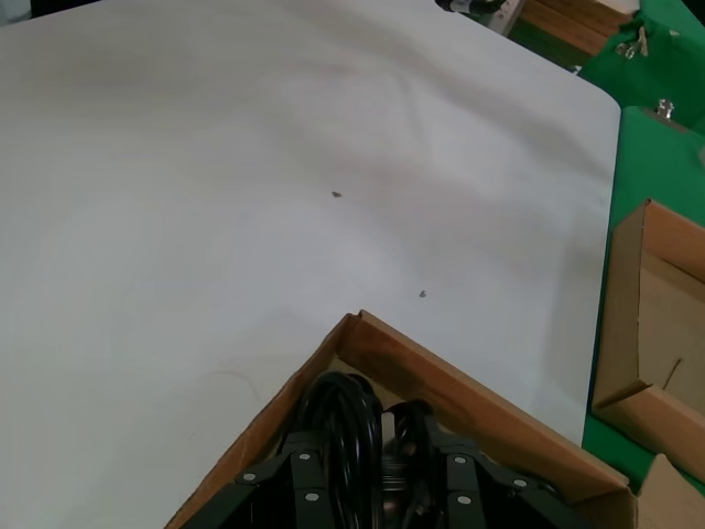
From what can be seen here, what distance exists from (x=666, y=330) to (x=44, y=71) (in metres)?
0.610

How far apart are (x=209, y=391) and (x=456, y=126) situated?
0.405m

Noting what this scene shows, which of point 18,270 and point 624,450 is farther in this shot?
point 624,450

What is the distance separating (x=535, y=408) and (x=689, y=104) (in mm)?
1121

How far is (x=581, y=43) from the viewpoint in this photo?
261.0 cm

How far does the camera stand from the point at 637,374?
0.958ft

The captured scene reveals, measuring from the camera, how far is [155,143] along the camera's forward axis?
360 mm

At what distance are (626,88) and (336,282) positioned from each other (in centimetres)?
111.6

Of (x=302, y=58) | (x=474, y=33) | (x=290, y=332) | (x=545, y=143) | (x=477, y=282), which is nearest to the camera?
(x=290, y=332)

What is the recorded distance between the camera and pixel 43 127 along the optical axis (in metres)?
0.336

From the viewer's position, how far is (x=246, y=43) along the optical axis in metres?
0.488

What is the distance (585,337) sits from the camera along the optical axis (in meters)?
0.368

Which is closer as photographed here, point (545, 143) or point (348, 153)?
point (348, 153)

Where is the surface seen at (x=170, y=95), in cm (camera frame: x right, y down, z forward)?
(-17.3, -16.1, 40.0)

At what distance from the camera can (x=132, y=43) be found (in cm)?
43.0

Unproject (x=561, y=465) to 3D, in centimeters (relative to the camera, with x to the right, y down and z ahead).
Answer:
(12.2, 11.7, 25.3)

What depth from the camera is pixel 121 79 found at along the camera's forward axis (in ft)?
1.292
